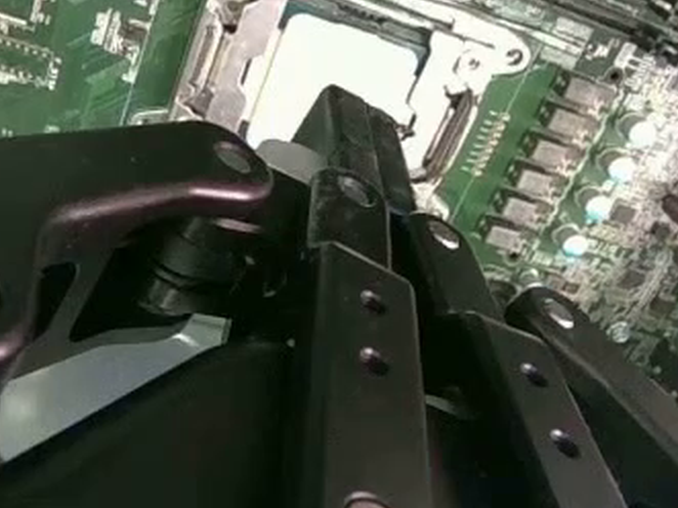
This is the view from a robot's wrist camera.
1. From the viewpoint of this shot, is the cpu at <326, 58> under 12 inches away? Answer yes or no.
yes
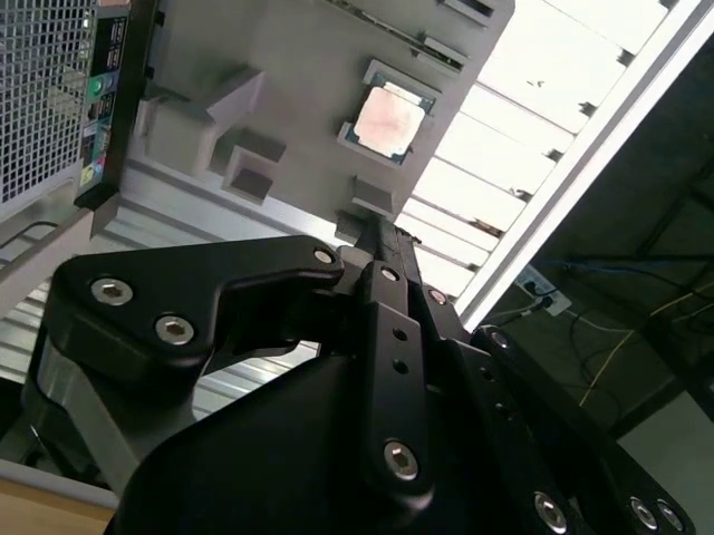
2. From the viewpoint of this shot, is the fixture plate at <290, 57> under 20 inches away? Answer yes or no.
yes
